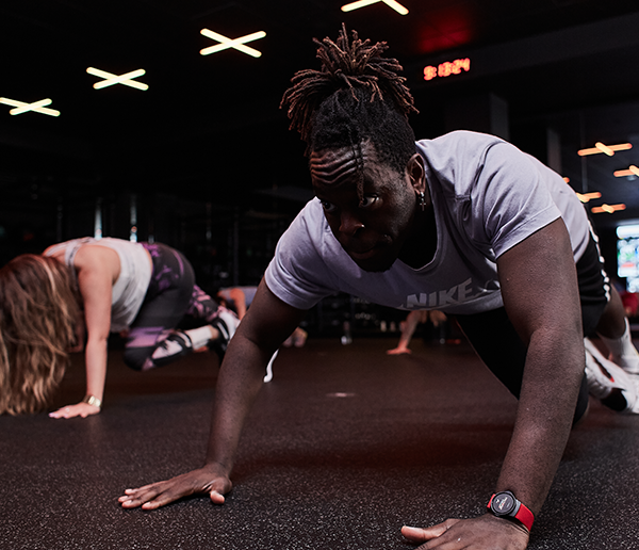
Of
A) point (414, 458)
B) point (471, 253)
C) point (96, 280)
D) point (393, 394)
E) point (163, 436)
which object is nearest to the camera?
point (471, 253)

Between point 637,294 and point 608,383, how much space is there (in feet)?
23.6

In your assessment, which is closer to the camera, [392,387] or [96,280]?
[96,280]

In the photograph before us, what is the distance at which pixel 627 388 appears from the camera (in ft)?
5.49

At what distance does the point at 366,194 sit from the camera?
807 mm

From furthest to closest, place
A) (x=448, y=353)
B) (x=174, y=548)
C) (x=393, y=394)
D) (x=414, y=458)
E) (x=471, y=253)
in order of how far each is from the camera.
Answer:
(x=448, y=353) > (x=393, y=394) > (x=414, y=458) > (x=471, y=253) > (x=174, y=548)

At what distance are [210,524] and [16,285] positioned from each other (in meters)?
1.38

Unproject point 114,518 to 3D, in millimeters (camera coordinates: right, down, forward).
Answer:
(-324, 385, 944)

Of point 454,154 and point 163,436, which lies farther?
point 163,436

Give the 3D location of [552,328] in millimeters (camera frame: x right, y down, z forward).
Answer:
(295, 68, 757)

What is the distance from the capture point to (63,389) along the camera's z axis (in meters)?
2.73

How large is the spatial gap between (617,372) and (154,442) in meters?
1.29

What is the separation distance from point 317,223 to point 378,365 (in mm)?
2859

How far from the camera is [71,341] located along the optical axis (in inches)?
81.4

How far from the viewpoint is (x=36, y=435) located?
1676 millimetres

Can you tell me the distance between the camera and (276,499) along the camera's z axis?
1.03m

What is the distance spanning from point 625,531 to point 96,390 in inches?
65.9

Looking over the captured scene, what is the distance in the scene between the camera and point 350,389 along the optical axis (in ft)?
8.55

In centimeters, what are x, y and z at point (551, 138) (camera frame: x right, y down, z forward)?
(208, -123, 536)

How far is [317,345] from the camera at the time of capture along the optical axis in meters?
5.81

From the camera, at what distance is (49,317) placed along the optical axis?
2.01 m

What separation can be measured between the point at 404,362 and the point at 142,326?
1.94 m
